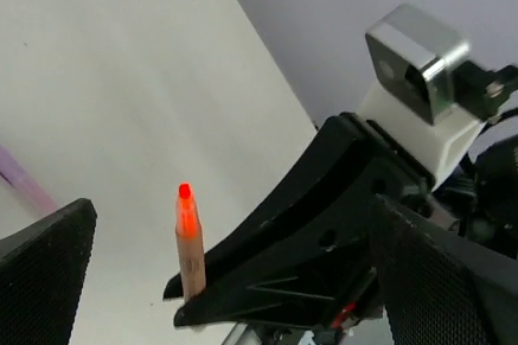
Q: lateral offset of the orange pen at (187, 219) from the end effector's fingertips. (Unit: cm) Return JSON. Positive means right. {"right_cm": -1.6}
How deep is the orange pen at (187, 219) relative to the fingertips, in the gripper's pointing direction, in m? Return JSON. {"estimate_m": 0.015}
